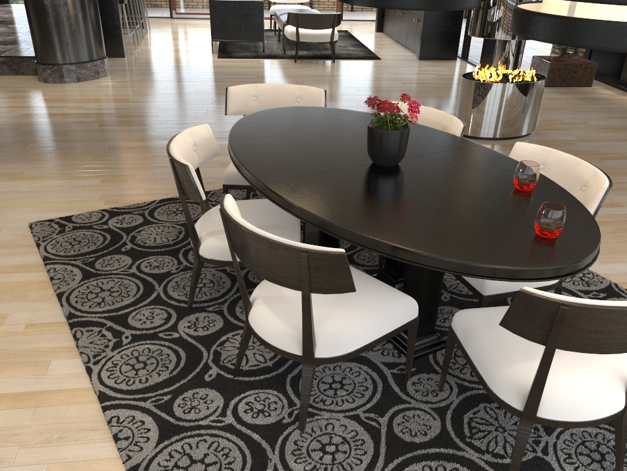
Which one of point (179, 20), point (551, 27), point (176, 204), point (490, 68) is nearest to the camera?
point (551, 27)

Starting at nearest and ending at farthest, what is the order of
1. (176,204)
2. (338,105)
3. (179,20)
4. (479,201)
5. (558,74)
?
1. (479,201)
2. (176,204)
3. (338,105)
4. (558,74)
5. (179,20)

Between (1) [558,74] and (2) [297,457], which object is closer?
(2) [297,457]

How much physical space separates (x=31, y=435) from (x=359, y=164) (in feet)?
5.62

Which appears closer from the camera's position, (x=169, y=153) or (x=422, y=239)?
(x=422, y=239)

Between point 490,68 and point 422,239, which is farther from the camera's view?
point 490,68

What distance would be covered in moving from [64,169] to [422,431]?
3628 mm

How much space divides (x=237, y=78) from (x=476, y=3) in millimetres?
5927

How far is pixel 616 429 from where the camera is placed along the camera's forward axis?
76.0 inches

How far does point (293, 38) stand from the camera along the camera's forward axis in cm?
881

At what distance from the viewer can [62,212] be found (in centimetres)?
391

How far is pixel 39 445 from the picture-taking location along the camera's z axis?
2.08m

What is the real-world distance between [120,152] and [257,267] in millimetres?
3452

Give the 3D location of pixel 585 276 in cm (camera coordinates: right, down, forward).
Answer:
(155, 23, 329)

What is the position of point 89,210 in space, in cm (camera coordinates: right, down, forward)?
(-150, -16, 395)

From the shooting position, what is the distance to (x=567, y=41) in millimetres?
1457

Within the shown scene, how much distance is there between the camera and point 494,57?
5.60 m

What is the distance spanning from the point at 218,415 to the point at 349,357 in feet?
1.88

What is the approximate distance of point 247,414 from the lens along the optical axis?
7.30 feet

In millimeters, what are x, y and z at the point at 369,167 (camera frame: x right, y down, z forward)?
(245, -296, 2581)

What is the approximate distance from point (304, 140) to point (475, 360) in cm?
139

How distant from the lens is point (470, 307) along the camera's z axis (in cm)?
297

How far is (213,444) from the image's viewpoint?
81.9 inches
